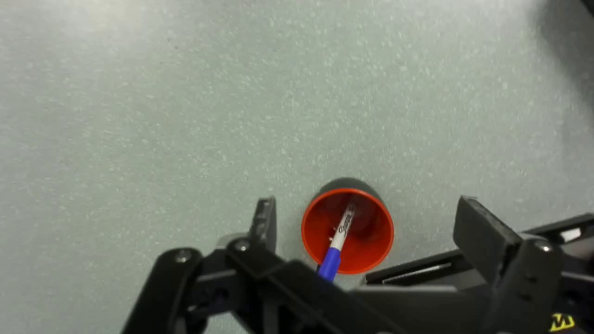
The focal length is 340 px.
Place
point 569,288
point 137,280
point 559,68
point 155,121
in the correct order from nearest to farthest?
point 569,288 < point 559,68 < point 155,121 < point 137,280

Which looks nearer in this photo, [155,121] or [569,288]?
[569,288]

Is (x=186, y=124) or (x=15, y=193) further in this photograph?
(x=15, y=193)

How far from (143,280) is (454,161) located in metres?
0.443

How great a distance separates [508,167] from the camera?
0.379 m

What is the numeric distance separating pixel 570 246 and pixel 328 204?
26.5cm

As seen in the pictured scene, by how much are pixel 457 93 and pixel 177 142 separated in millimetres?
336

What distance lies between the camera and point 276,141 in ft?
1.351

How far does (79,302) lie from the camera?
1.692 ft

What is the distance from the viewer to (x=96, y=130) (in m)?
0.448

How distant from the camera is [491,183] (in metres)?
0.384

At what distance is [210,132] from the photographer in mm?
423

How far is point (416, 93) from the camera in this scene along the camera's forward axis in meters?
0.377

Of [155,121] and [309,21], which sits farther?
[155,121]

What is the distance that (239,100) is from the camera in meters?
0.409

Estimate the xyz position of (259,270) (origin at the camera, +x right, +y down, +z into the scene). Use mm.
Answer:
(-11, 30, 99)

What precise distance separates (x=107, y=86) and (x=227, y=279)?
413 millimetres

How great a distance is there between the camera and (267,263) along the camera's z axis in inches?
4.07

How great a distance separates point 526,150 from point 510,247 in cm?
30.9

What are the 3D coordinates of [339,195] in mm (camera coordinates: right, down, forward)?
(47, 31, 389)

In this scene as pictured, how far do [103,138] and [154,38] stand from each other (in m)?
0.149

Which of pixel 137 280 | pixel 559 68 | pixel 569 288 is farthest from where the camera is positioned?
pixel 137 280

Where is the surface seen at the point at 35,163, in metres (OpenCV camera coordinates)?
(-0.366, -0.007, 0.475)
